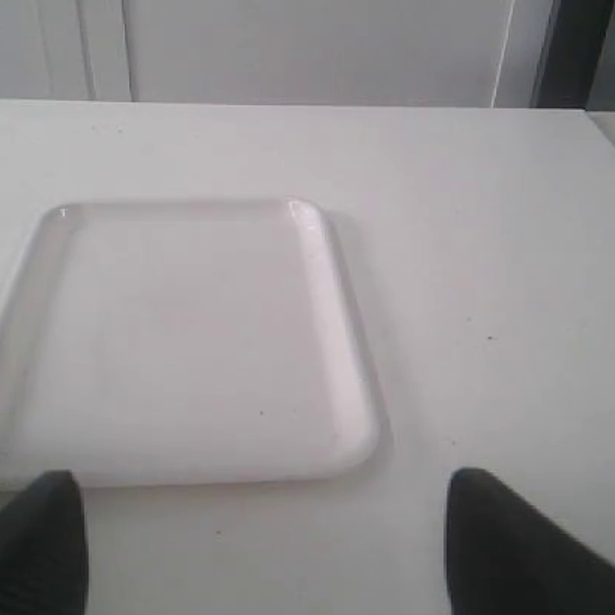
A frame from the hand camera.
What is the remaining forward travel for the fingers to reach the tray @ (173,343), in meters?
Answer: 0.270 m
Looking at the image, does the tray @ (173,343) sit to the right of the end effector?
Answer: No
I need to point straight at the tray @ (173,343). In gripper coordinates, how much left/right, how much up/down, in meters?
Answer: 0.044 m to the left, then 0.073 m down
